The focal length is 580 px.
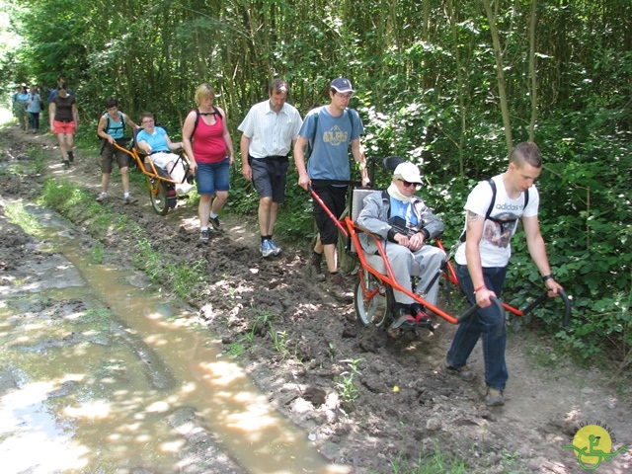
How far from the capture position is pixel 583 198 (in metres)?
5.25

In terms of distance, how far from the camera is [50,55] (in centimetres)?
1944

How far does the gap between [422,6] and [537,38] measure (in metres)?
1.90

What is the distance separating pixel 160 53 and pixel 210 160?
8.24 meters

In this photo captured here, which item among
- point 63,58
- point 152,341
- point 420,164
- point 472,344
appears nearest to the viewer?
point 472,344

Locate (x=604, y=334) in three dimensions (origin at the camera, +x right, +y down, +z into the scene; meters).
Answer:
(2.24, 0.75, 4.50)

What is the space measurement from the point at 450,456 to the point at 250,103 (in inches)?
352

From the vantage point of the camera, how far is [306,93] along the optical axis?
30.2ft

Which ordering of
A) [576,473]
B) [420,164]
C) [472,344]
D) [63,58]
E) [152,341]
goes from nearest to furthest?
[576,473], [472,344], [152,341], [420,164], [63,58]

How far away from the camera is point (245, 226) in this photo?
28.6 ft

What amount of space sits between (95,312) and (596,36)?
25.2 feet

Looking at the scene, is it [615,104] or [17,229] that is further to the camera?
[17,229]

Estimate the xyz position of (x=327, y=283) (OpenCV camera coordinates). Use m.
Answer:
(0.13, 0.53, 6.50)

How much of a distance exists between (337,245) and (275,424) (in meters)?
2.96

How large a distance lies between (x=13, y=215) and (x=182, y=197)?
272 cm

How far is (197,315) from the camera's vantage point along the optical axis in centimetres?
591

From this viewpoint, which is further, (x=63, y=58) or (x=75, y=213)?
(x=63, y=58)

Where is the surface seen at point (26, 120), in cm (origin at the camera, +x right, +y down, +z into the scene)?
(-1111, -445, 2225)

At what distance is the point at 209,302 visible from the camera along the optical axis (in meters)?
6.06

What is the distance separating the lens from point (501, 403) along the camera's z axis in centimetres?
418

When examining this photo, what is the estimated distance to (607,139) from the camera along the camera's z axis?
5.91m

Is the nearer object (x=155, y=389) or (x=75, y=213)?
(x=155, y=389)

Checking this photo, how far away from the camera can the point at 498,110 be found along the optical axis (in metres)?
7.82
